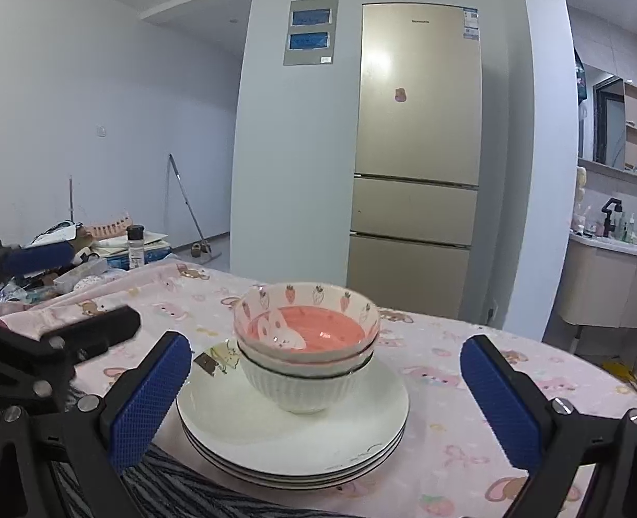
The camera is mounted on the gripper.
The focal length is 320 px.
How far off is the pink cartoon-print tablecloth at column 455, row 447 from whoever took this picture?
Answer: 0.244 metres, roughly.
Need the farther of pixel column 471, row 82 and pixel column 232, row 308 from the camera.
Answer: Pixel column 471, row 82 is further.
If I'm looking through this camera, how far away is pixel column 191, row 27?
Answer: Looks like 2.451 metres.
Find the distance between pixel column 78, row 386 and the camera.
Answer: The camera is 0.253 metres from pixel column 78, row 386.
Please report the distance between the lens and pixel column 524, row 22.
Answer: Estimated at 0.972 metres.
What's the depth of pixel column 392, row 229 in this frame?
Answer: 1.300 metres, roughly.
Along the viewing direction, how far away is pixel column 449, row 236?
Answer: Approximately 1.231 metres.
